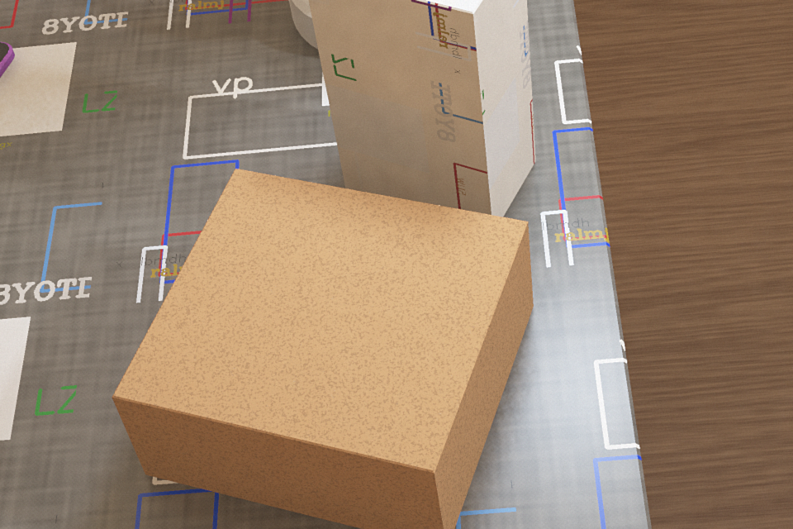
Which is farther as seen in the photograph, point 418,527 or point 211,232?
point 211,232

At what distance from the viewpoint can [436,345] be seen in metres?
0.757

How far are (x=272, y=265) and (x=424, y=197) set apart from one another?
0.135 meters

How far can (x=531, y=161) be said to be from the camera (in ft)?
3.026

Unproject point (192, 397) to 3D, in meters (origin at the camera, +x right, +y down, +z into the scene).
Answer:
(-0.100, 0.065, 0.753)

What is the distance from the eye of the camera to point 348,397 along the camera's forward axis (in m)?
0.743

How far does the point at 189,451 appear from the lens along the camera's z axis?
777 mm

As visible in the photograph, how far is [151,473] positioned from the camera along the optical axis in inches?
31.90

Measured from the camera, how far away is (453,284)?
2.562ft

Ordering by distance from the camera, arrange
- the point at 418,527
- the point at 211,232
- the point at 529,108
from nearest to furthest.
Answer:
the point at 418,527 < the point at 211,232 < the point at 529,108

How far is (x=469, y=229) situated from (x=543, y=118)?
0.573ft

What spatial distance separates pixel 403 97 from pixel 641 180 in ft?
3.573

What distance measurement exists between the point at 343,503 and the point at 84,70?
0.407m

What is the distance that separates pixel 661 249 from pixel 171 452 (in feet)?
3.685

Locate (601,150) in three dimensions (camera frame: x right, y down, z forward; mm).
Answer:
(259, -143, 1928)

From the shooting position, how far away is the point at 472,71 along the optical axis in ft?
2.625

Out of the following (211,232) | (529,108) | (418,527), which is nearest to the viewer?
(418,527)

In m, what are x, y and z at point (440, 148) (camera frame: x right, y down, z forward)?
(0.025, -0.065, 0.860)

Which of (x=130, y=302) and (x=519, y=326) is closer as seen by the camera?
(x=519, y=326)

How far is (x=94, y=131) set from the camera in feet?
3.249

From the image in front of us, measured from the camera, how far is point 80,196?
954 mm

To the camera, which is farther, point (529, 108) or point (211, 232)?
point (529, 108)

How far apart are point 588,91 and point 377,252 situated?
1.246 m
